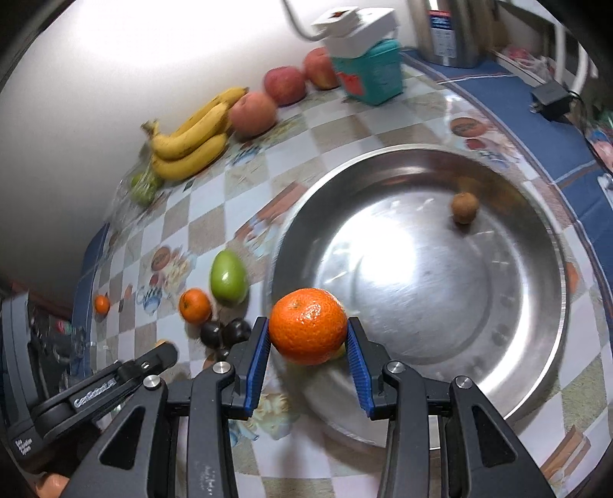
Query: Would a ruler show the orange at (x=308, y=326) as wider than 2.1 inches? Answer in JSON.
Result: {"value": false}
